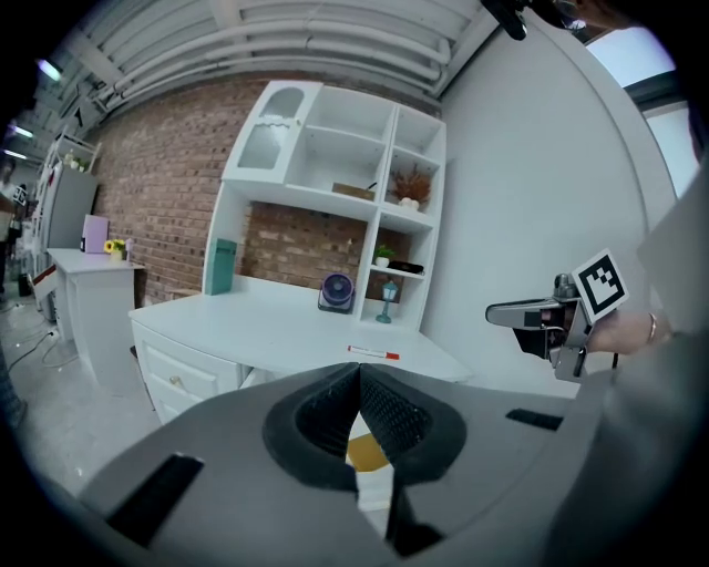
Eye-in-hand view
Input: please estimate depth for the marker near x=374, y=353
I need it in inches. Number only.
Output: 17.4
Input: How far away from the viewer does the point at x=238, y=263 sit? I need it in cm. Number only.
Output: 86.7
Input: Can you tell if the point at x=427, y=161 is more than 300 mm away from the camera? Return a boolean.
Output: true
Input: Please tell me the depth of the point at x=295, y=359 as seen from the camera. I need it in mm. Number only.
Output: 346
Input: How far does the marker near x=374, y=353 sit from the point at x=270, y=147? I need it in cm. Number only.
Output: 89.5
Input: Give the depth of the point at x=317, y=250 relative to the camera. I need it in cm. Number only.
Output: 94.1
